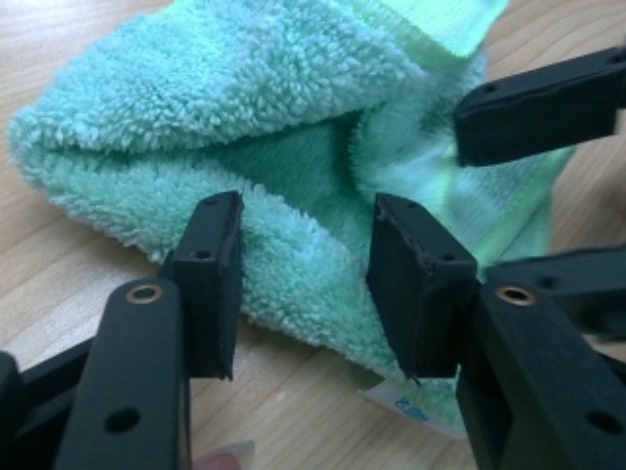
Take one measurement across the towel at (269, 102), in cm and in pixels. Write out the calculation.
Actual size ≈ 13.7 cm
Edge pixels: (121, 25), (544, 247)
Size in pixels = sqrt((544 - 121)^2 + (247 - 25)^2) = 478 px
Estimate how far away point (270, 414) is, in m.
0.110
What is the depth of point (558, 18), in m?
0.222
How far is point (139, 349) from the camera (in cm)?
6.1
